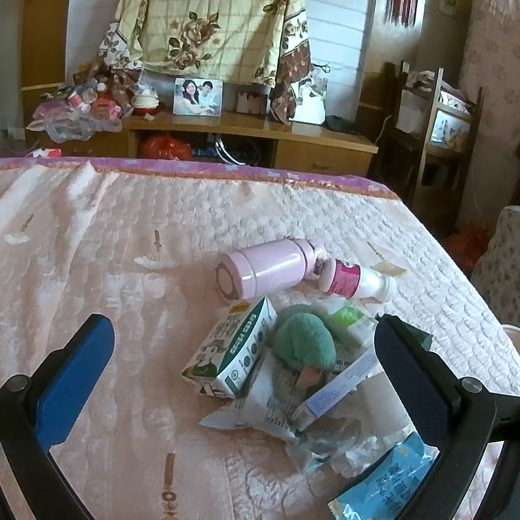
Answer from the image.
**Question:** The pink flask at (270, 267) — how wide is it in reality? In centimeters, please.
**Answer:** 6.2 cm

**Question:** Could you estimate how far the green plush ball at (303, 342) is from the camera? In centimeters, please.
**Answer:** 27.4 cm

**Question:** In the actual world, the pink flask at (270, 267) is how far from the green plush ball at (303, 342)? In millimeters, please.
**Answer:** 119 mm

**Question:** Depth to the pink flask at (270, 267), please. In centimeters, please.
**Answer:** 37.3 cm

